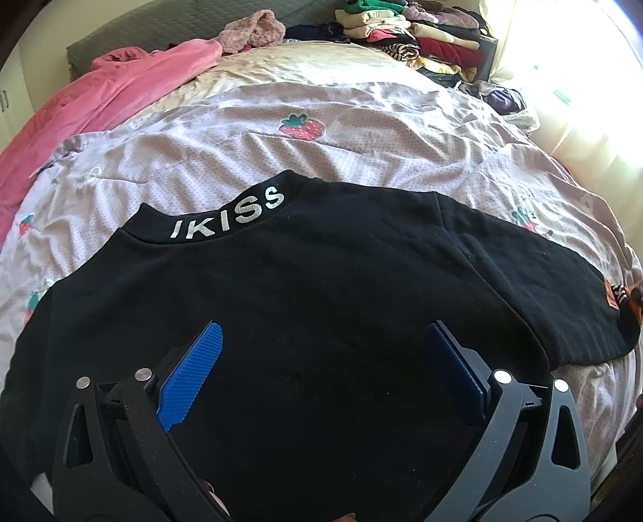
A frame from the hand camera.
### Which is nearer to the camera, would you say: point (443, 214) or point (235, 176)?
point (443, 214)

### Is point (363, 86) nearer to the camera than point (487, 342), or the other way round?
point (487, 342)

### Point (420, 340) and point (363, 86): distance (cm)? Leave out the unit.
45.9

### How far does point (177, 172) lie from the point of view of this shot (cm)? Leave out the unit.
22.5

### please estimate depth for point (204, 65)
Measure in cm. Leave out the unit.
61.6

### depth from camera for point (420, 340)
Measure in cm. Leave out the unit.
13.1

